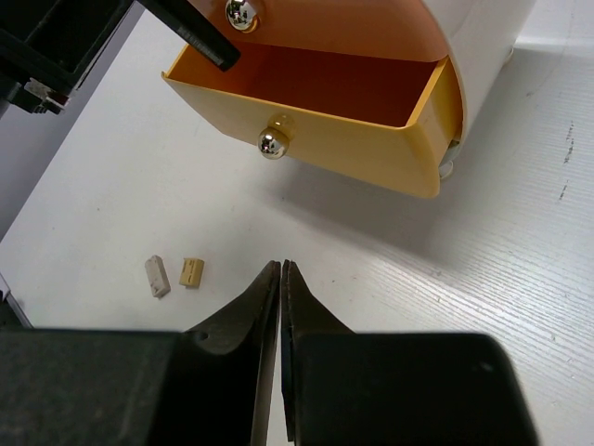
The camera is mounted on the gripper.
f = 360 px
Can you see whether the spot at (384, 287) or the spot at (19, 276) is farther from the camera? The spot at (19, 276).
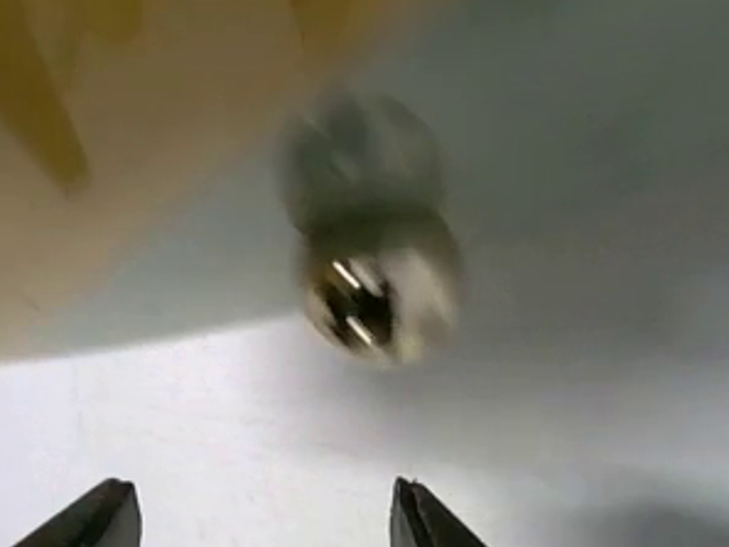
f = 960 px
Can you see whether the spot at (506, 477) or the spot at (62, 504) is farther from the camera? The spot at (62, 504).
